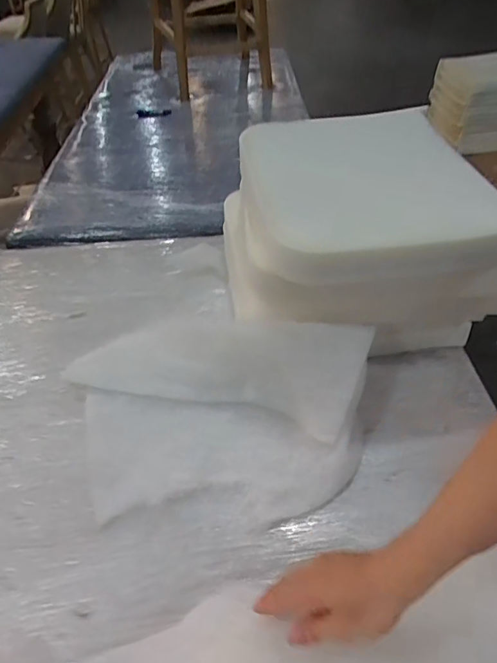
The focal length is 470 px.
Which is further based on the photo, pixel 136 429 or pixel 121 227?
pixel 121 227

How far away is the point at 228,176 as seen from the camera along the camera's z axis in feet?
4.657

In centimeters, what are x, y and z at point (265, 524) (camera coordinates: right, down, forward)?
(2.5, 27.4, 66.4)

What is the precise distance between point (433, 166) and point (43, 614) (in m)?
1.032

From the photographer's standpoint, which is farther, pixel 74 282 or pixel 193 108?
pixel 193 108

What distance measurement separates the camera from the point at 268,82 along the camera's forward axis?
196.7cm

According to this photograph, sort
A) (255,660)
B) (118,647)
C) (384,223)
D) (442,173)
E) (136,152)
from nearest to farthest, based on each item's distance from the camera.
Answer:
1. (255,660)
2. (118,647)
3. (442,173)
4. (384,223)
5. (136,152)

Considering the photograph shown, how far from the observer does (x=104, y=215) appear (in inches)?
51.45

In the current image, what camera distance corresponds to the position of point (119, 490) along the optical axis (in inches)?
27.50

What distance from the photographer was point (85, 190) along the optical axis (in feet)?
4.465

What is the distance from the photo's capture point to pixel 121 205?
51.10 inches

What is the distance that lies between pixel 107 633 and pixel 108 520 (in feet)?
0.469

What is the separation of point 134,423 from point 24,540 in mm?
221

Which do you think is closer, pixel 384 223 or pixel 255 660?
pixel 255 660

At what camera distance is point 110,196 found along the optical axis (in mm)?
1309

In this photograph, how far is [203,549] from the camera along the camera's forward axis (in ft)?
2.141

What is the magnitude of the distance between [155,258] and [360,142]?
524 millimetres

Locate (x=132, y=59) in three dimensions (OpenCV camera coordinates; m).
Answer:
(-0.529, -1.236, 2.133)

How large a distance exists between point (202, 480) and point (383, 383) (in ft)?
1.208

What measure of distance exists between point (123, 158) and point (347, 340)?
1107 millimetres

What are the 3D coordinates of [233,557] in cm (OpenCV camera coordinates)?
(-2.1, 31.1, 64.3)

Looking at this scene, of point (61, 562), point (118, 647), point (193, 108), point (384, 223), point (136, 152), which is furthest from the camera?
point (193, 108)

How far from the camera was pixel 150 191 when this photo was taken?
126.9cm
